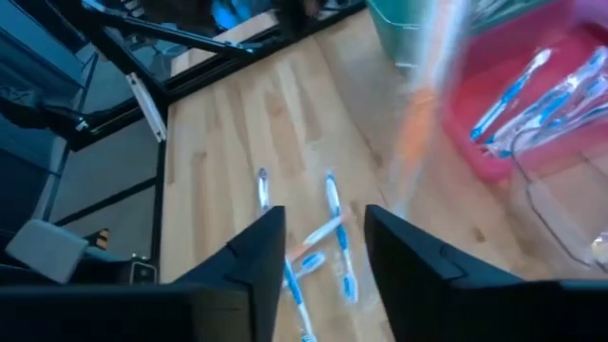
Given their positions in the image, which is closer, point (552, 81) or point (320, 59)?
point (552, 81)

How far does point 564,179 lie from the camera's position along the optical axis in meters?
0.350

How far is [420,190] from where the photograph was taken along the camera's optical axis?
1.331 ft

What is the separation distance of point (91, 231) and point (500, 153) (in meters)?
2.174

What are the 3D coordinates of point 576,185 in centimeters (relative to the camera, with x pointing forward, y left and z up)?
(34.3, -30.6, -1.9)

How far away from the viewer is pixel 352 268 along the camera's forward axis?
0.383 m

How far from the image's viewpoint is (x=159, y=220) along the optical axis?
54.2cm

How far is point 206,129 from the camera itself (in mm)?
631

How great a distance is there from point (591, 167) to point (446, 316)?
1.356ft

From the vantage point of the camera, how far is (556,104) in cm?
37.5

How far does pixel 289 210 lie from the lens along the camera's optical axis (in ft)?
1.511

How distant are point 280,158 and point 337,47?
267 mm

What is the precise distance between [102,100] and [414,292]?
3.146m

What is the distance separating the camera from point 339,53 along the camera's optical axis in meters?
0.608

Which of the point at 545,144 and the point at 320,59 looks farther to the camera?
the point at 320,59

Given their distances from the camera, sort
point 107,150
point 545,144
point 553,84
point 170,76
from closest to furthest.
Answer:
point 545,144 → point 553,84 → point 170,76 → point 107,150

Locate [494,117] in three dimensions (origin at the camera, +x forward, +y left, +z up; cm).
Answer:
(40.9, -25.5, 6.8)

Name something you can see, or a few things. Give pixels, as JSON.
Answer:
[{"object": "blurred orange-accented toothbrush", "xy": [424, 113]}]
